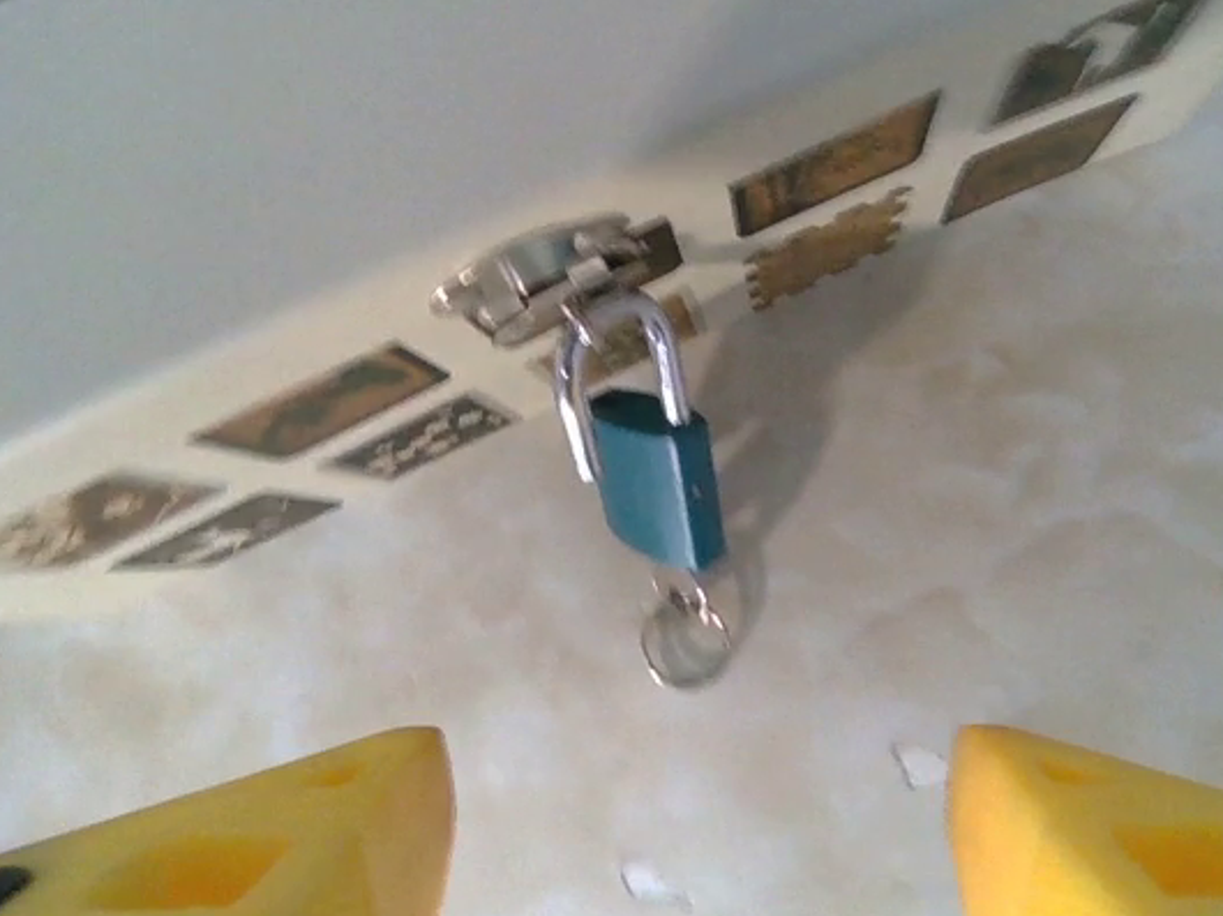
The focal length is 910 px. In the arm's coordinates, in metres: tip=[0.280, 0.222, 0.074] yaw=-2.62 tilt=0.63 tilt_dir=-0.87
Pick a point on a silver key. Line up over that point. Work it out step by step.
Silver key: at (688, 640)
Going straight down, the gripper lands at: (747, 696)
Error right in the picture ~ -0.011 m
Error up in the picture ~ 0.010 m
Picture right, in the arm's axes = (cos(yaw), sin(yaw)) = (cos(-2.62), sin(-2.62)) = (-0.867, -0.498)
Picture up, in the arm's axes = (-sin(yaw), cos(yaw)) = (0.498, -0.867)
Move = error right * picture right + error up * picture up = -0.011 * (-0.867, -0.498) + 0.010 * (0.498, -0.867) = (0.015, -0.003) m
Target = tip + move = (0.280, 0.222) + (0.015, -0.003) = (0.295, 0.219) m
Length of the move = sqrt(0.015**2 + (-0.003)**2) = 0.015 m
Lined up already (within 0.02 m)? 0.015 < 0.02, so yes
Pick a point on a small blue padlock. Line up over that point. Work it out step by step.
Small blue padlock: at (656, 478)
Going straight down, the gripper lands at: (747, 696)
Error right in the picture ~ -0.011 m
Error up in the picture ~ 0.034 m
Picture right, in the arm's axes = (cos(yaw), sin(yaw)) = (cos(-2.62), sin(-2.62)) = (-0.867, -0.498)
Picture up, in the arm's axes = (-sin(yaw), cos(yaw)) = (0.498, -0.867)
Move = error right * picture right + error up * picture up = -0.011 * (-0.867, -0.498) + 0.034 * (0.498, -0.867) = (0.026, -0.024) m
Target = tip + move = (0.280, 0.222) + (0.026, -0.024) = (0.306, 0.198) m
Length of the move = sqrt(0.026**2 + (-0.024)**2) = 0.035 m
Lined up already (within 0.02 m)? 0.035 >= 0.02, so no
